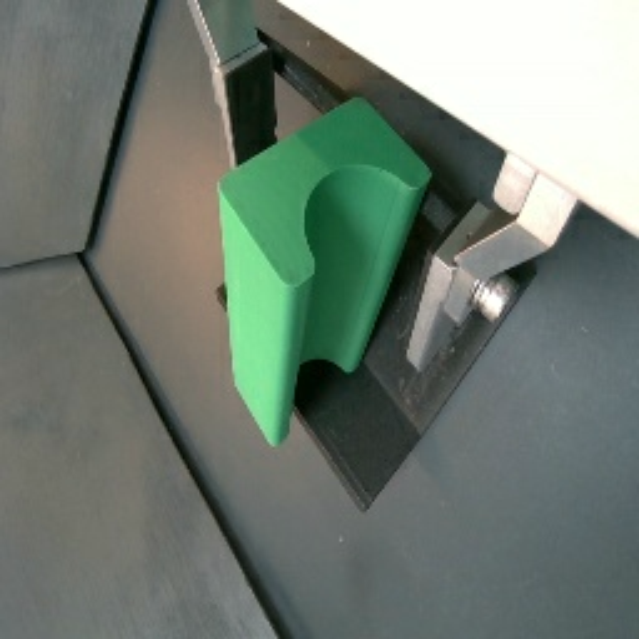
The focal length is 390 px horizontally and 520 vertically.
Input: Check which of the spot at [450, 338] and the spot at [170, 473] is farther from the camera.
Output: spot at [170, 473]
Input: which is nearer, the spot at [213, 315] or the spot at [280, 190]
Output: spot at [280, 190]
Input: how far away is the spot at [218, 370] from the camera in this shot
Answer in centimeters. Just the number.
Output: 27.9
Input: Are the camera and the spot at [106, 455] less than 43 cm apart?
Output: Yes
